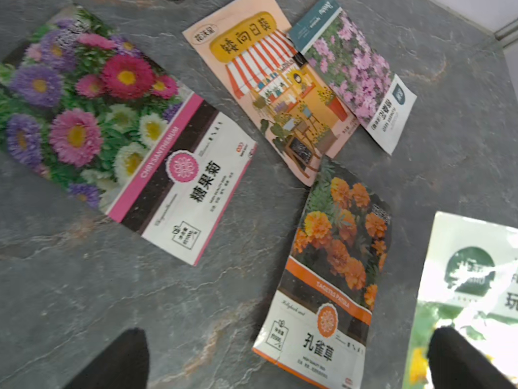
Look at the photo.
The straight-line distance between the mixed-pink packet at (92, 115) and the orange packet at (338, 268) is 22.9 centimetres.
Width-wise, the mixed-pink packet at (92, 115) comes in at 11.4 centimetres.
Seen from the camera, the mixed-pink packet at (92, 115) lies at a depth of 23.5 centimetres.
